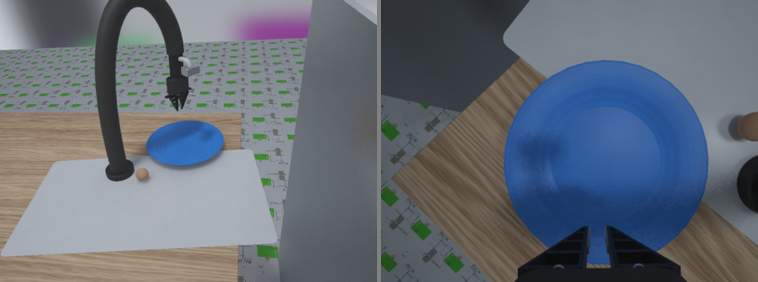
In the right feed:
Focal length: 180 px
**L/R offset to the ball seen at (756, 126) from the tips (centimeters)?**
right 20.3

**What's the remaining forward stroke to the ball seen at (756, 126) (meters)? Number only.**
0.094

